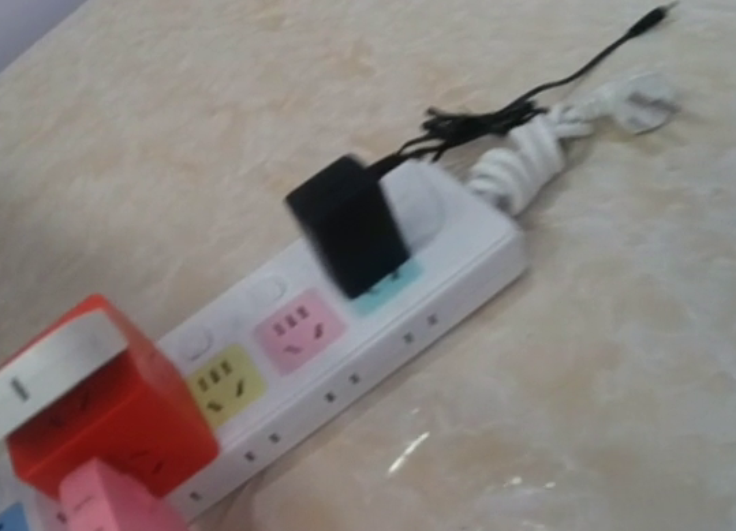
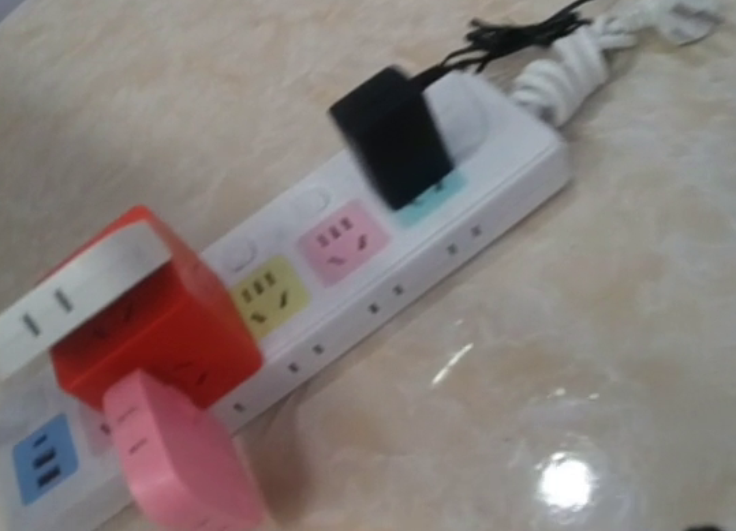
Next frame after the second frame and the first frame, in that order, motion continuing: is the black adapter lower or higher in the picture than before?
lower
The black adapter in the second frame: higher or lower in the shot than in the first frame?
higher
